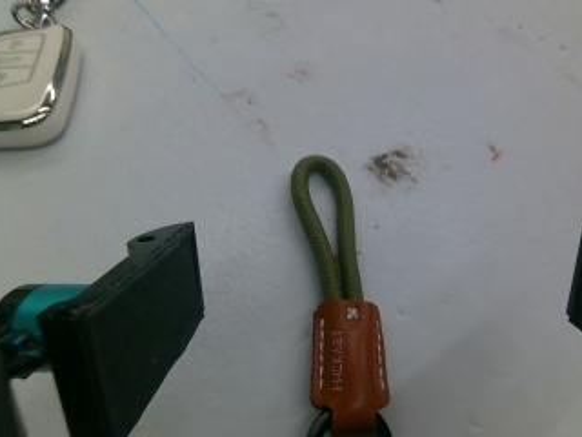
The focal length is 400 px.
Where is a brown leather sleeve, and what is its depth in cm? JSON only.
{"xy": [350, 381], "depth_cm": 12.0}
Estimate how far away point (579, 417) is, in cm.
13.5
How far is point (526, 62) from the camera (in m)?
0.241
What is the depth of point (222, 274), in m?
0.145
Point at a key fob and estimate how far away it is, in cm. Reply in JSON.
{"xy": [20, 73], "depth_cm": 16.1}
